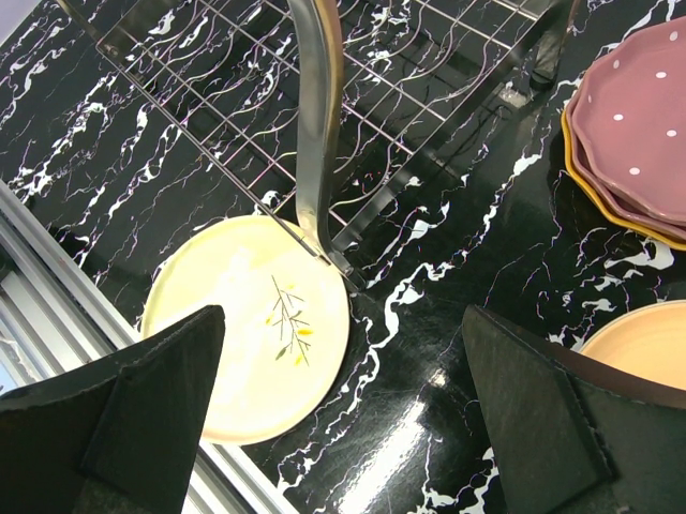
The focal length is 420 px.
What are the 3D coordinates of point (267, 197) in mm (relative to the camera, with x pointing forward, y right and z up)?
(433, -82, 66)

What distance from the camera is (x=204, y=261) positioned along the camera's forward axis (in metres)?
0.421

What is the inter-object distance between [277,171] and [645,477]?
41.4 cm

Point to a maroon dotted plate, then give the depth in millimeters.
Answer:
[643,106], 323 millimeters

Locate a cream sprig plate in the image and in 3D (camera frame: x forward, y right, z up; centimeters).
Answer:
(252, 332), at (38.9, -8.8, -6.6)

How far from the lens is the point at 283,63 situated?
474 millimetres

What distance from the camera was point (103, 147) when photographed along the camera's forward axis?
511 mm

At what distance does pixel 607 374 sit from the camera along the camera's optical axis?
8.5cm

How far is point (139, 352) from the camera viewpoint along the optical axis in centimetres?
9.8

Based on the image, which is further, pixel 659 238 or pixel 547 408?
pixel 659 238

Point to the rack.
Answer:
(311, 106)

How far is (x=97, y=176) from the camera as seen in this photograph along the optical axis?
500 millimetres

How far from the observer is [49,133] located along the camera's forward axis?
54.1 centimetres

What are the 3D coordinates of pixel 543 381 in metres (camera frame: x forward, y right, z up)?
(0.088, 0.042, -0.025)

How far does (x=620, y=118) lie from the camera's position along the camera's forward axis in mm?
325

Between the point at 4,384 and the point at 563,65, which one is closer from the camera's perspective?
the point at 563,65

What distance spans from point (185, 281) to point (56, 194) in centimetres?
23.8

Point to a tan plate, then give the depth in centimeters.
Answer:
(643, 343), 29.9 centimeters

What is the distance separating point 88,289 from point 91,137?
199mm

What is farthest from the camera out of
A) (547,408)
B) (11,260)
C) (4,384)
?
(11,260)

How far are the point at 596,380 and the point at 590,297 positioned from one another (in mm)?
293
